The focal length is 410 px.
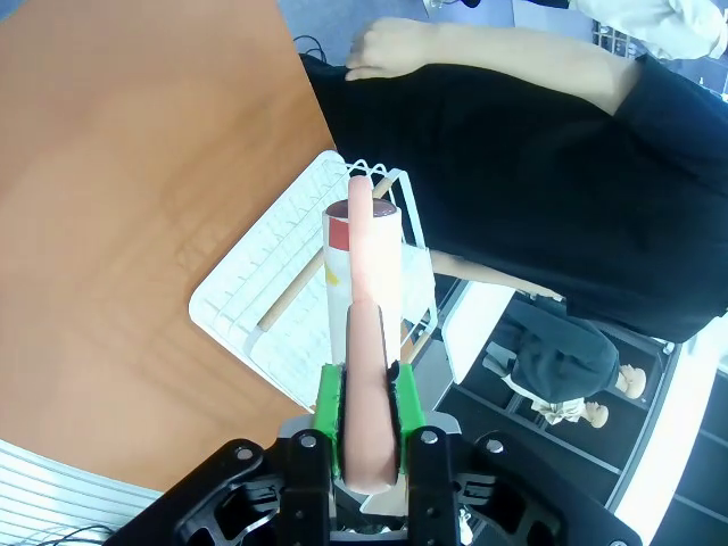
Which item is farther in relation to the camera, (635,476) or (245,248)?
(635,476)

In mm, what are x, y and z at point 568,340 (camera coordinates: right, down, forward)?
(1160, 345, 2119)

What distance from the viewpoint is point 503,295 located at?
1.605 meters

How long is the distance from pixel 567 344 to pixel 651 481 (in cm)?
282.2

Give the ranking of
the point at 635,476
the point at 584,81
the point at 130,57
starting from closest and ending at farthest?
the point at 130,57 < the point at 584,81 < the point at 635,476

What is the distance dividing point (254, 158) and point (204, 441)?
0.450 meters

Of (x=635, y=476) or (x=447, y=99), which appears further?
(x=635, y=476)

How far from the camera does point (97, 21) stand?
263 millimetres

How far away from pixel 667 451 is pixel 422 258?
4613 millimetres

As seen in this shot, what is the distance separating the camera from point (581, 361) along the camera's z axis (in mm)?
2037

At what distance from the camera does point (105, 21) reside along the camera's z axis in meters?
0.269

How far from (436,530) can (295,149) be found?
521mm

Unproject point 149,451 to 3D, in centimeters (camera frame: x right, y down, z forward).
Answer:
(-31.3, 25.1, 51.3)

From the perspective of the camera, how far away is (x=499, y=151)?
51.4cm

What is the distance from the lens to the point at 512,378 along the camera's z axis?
8.047 feet

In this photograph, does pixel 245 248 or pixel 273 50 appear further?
pixel 245 248

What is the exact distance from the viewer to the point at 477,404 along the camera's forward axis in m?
4.776

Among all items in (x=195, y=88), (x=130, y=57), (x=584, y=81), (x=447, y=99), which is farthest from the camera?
(x=447, y=99)

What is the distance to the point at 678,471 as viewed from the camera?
312.7 centimetres

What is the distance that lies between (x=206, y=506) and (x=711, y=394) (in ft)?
17.772

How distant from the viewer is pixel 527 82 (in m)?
0.483

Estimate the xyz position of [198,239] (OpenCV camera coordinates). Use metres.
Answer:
(-0.197, -0.048, 0.467)

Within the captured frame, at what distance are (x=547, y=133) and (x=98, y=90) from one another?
51.8 centimetres
